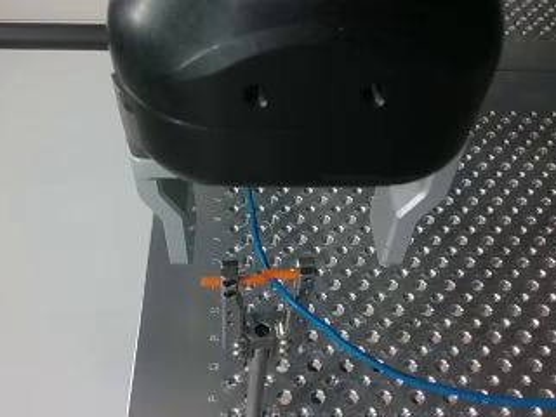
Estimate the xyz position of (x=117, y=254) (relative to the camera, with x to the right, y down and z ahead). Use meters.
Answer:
(-0.118, 0.034, 0.382)

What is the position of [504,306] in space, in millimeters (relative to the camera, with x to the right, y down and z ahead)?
(155, 67, 370)

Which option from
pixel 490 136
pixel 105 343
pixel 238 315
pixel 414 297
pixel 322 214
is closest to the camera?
pixel 238 315

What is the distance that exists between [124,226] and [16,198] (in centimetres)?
9.8

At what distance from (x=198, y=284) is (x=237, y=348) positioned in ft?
0.52

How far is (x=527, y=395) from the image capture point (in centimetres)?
32.9

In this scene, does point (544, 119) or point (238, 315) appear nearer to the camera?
point (238, 315)

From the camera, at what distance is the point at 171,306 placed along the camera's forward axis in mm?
351

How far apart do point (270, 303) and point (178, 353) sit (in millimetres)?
70

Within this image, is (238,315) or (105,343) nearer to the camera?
(238,315)

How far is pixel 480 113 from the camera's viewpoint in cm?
51.0

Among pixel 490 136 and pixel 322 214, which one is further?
pixel 490 136

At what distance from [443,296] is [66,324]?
0.26 metres

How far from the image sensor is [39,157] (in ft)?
1.50

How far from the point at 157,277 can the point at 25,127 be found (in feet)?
0.76

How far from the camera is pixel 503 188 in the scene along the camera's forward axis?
0.45 metres

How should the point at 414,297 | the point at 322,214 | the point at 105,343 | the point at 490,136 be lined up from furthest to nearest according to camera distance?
1. the point at 490,136
2. the point at 322,214
3. the point at 414,297
4. the point at 105,343

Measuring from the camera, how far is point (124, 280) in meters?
0.37

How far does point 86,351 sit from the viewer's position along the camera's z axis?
0.33 m

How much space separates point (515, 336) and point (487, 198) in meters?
0.12

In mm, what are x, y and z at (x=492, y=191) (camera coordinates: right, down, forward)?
(174, -13, 442)

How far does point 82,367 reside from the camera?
32.1 centimetres

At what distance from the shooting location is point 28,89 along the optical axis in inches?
21.04
